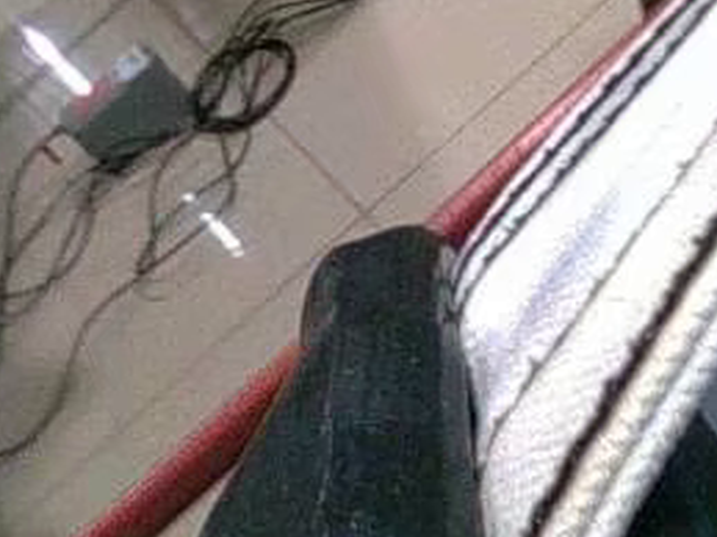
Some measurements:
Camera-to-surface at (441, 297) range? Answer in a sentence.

From the lens, the surface at (441, 297) is about 0.082 m away.

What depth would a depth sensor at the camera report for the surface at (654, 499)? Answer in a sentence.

From the lens, the surface at (654, 499) is about 0.065 m away.

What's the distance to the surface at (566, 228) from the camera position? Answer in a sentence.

The photo places the surface at (566, 228) at a depth of 0.078 m.

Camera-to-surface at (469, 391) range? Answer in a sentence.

Along the camera's viewing axis, the surface at (469, 391) is 0.074 m out.

